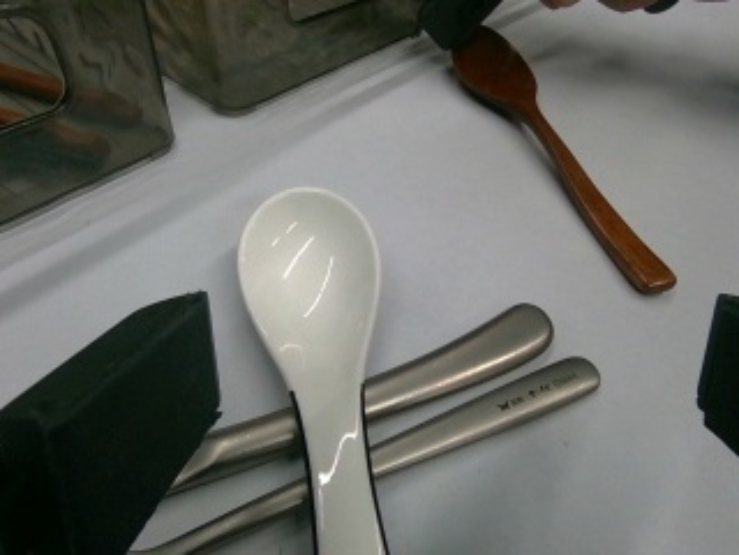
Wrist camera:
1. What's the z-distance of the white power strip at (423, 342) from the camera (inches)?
no white power strip in view
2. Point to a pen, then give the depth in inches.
no pen visible
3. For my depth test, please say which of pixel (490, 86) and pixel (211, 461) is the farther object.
pixel (490, 86)
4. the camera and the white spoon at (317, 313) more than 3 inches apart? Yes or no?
yes
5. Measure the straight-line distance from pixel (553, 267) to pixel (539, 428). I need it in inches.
about 3 inches
